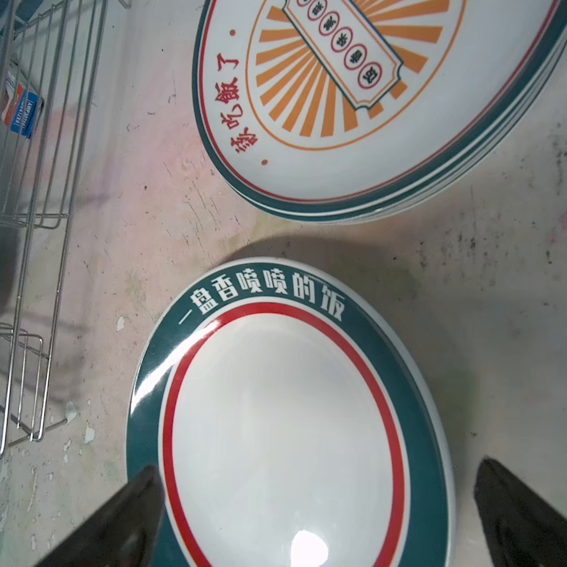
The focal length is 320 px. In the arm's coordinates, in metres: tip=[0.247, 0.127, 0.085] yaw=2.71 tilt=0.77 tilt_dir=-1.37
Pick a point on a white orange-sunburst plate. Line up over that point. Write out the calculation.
White orange-sunburst plate: at (316, 158)
Going straight down, the gripper lands at: (378, 429)
Gap right in the picture: about -0.019 m
Gap up in the picture: about 0.119 m
Picture right, in the arm's axes = (cos(yaw), sin(yaw)) = (cos(2.71), sin(2.71)) = (-0.908, 0.418)
Picture up, in the arm's axes = (-sin(yaw), cos(yaw)) = (-0.418, -0.908)
Move = gap right * picture right + gap up * picture up = -0.019 * (-0.908, 0.418) + 0.119 * (-0.418, -0.908) = (-0.032, -0.116) m
Target = tip + move = (0.247, 0.127) + (-0.032, -0.116) = (0.215, 0.011) m
Distance to move = sqrt((-0.032)^2 + (-0.116)^2) = 0.120 m
Lined up before moving (within 0.02 m)? 0.120 >= 0.02, so no
